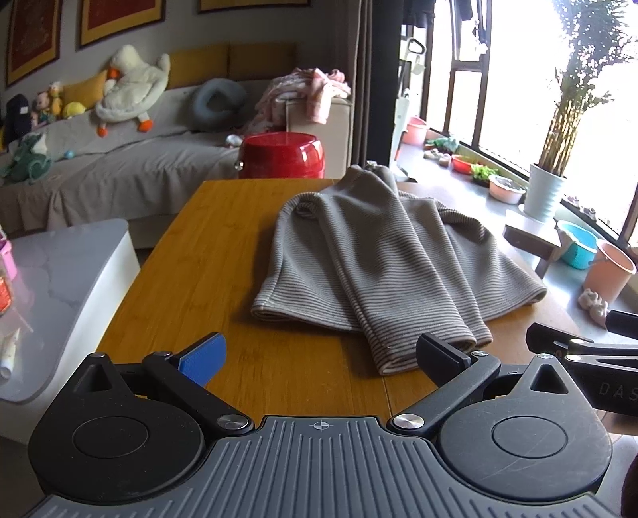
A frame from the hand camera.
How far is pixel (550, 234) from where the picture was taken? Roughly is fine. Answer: 1.16 m, roughly.
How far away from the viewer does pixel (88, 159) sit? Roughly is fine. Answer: The camera is 1.16 m from pixel (88, 159).
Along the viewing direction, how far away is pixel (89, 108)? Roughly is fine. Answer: 1.27 m or so.
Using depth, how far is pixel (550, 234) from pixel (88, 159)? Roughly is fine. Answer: Looks like 2.42 m.
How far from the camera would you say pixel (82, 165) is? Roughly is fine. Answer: I'd estimate 1.08 m.
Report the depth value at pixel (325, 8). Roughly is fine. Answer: The depth is 1.32 m.
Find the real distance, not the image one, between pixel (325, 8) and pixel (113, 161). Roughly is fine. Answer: approx 1.49 m
